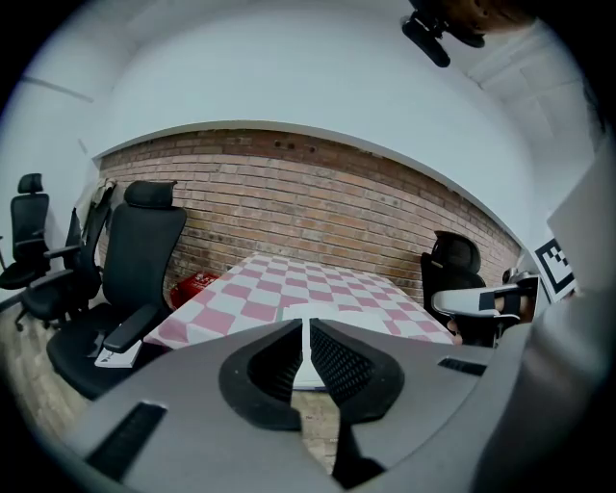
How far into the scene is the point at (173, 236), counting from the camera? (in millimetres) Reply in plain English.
That's 543 mm.
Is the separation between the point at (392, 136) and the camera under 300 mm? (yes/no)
No.
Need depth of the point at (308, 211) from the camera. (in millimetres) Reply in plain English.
775 mm or so.
